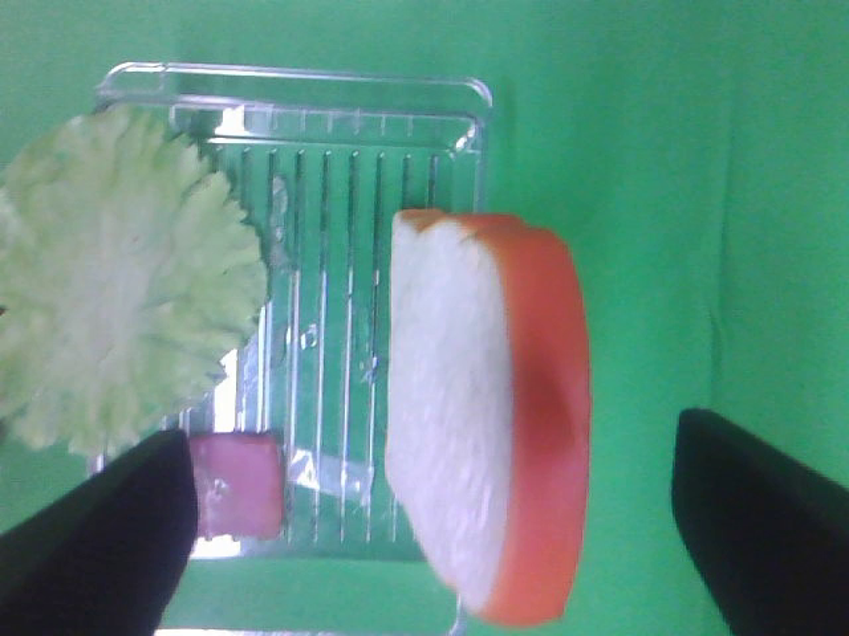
Counting only the direction the gripper points, the lettuce near column 134, row 270 is ahead of the jaw tips by 127 mm.
Measured left/right from the fingertips, the slice near column 487, row 440 sits 16 mm right.
To bring the tool in line with the lettuce near column 134, row 270, nudge it left.
Looking down the gripper's axis, the fingertips are behind the slice near column 487, row 440 by 34 mm.
